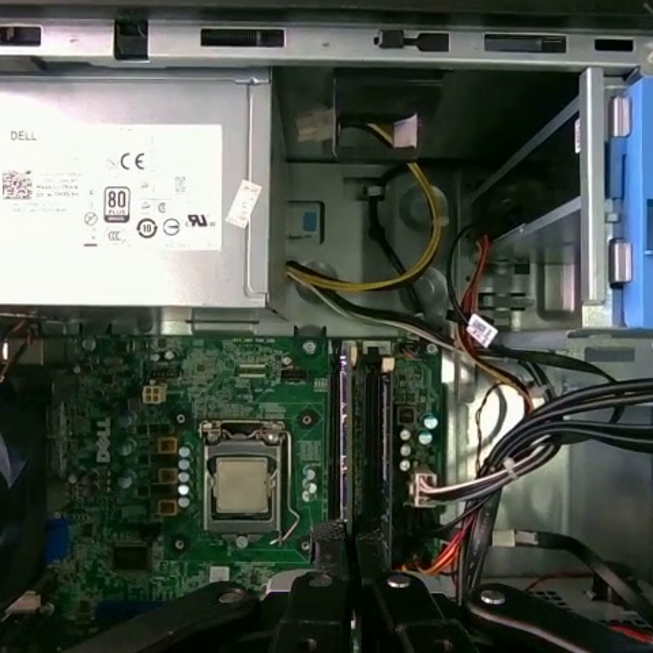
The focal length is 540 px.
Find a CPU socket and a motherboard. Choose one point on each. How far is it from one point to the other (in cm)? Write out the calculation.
CPU socket: at (244, 449), depth ~ 31.6 cm
Motherboard: at (199, 449), depth ~ 31.8 cm
Gap in the image plane ~ 2.7 cm
Depth gap = 31.8 - 31.6 = 0.2 cm
Total distance = sqrt(gap in the image plane**2 + depth gap**2) = sqrt(2.7**2 + 0.2**2) = 2.7 cm
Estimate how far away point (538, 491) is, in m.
0.338
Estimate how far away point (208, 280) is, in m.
0.181
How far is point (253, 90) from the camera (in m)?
0.182
